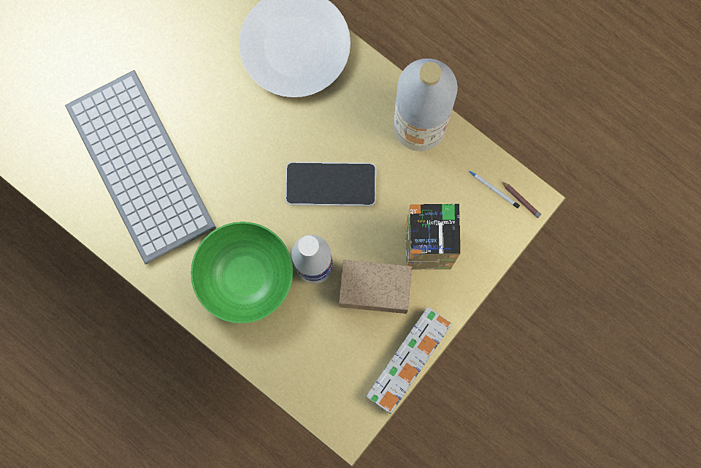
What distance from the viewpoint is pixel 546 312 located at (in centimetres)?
266.2

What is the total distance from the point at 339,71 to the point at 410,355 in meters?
0.484

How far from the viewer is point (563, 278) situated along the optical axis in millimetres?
2673

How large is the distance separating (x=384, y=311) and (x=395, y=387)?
128mm

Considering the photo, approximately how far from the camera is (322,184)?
195.7 cm

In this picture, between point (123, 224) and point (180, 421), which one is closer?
point (123, 224)

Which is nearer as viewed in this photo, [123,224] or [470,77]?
[123,224]

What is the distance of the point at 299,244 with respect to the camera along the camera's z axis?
171.8 centimetres

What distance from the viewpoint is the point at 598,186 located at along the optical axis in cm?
270.3

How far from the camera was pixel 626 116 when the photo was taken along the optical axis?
272.7 cm

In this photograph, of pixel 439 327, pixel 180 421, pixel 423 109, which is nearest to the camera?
pixel 423 109

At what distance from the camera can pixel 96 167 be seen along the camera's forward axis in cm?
196.1

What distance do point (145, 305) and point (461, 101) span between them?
0.857 m

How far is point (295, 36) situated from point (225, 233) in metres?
0.357

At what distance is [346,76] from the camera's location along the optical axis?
199.3cm

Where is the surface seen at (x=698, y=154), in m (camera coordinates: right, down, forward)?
(0.794, -0.181, 2.712)

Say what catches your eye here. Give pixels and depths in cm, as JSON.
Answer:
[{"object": "box", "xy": [432, 236], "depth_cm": 175.3}, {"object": "bottle", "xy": [312, 259], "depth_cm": 175.3}]

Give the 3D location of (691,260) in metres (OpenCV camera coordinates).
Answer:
(0.769, 0.060, 2.676)
